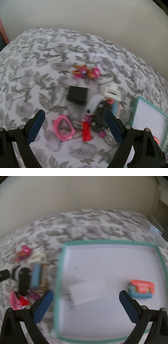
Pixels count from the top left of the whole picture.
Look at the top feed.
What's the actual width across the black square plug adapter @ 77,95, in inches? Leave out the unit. 1.9
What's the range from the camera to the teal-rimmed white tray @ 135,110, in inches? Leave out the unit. 6.9
